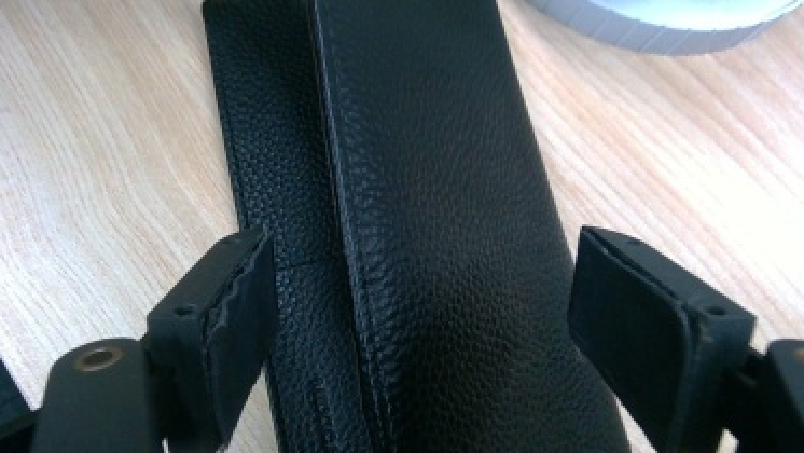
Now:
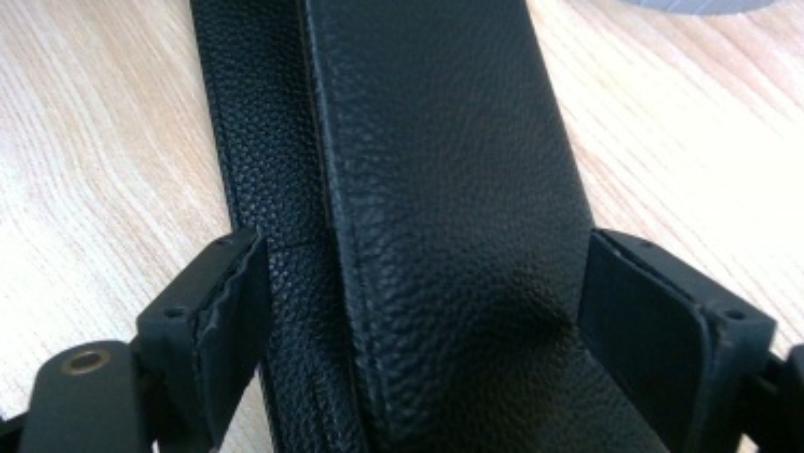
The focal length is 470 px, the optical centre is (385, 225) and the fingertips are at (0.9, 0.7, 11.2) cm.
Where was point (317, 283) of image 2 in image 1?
[319, 299]
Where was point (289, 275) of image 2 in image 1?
[293, 291]
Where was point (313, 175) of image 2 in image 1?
[316, 201]
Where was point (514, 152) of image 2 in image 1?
[496, 184]
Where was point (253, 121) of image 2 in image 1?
[263, 152]
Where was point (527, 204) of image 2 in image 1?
[508, 231]
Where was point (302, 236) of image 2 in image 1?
[306, 256]
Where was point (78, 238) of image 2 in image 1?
[104, 255]
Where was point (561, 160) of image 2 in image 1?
[538, 191]
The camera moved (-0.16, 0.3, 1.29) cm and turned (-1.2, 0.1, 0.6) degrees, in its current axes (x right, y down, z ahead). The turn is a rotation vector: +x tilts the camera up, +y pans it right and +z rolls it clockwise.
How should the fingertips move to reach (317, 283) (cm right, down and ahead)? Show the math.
Match in image 1: (319, 299)
Lens distortion: small
With the camera's turn undone = (319, 299) rotated by (1.2, -0.1, -0.6) degrees = (319, 290)
Disparity in y = 290 - 283 = 7 px, too small to triangulate
Depth by eye ≈ 10.6 cm
Right of the camera = (x - centre x) * depth / focal length = (317 - 385) * 10.6 / 470 = -1.5 cm
Down from the camera = (y - centre y) * depth / focal length = (283 - 225) * 10.6 / 470 = 1.3 cm
From the fingertips = (right, down, depth) - fingertips = (-1.5, 1.3, 10.6) - (0.9, 0.7, 11.2) = (-2.4, 0.6, -0.6) cm
Between the fingers? maybe
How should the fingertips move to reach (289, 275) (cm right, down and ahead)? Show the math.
Match in image 1: (293, 291)
Lens distortion: small
With the camera's turn undone = (293, 291) rotated by (1.2, -0.1, -0.6) degrees = (293, 282)
Disparity in y = 282 - 275 = 7 px, too small to triangulate
Depth by eye ≈ 10.5 cm
Right of the camera = (x - centre x) * depth / focal length = (289 - 385) * 10.5 / 470 = -2.1 cm
Down from the camera = (y - centre y) * depth / focal length = (275 - 225) * 10.5 / 470 = 1.1 cm
From the fingertips = (right, down, depth) - fingertips = (-2.1, 1.1, 10.5) - (0.9, 0.7, 11.2) = (-3.0, 0.4, -0.7) cm
Between the fingers? maybe
